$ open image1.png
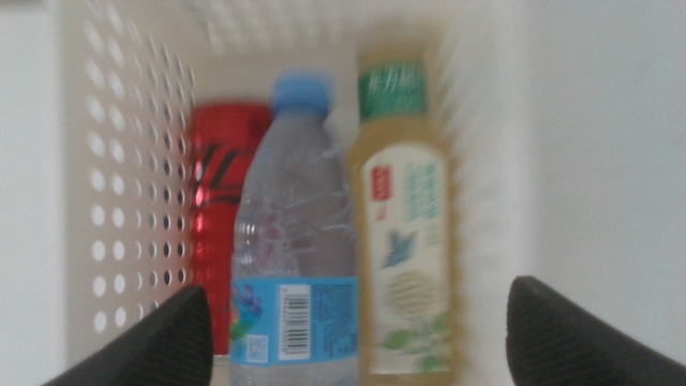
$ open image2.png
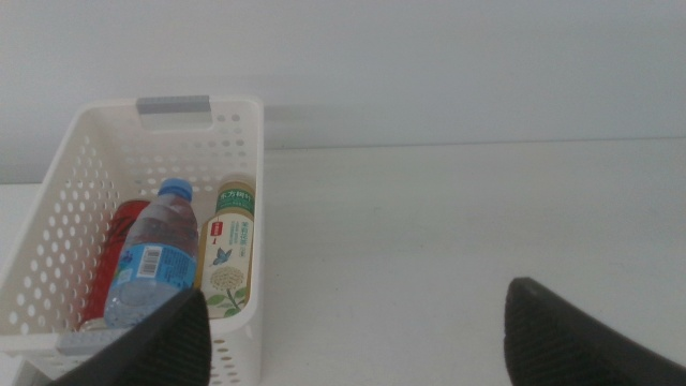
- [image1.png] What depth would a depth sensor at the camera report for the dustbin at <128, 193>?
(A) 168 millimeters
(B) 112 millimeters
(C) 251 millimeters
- C
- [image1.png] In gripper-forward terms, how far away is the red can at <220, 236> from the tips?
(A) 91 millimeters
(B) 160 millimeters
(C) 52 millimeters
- B
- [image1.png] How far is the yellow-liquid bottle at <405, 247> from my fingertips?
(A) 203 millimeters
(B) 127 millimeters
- B
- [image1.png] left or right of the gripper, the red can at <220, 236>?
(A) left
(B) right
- A
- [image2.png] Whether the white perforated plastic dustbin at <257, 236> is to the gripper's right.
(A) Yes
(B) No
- B
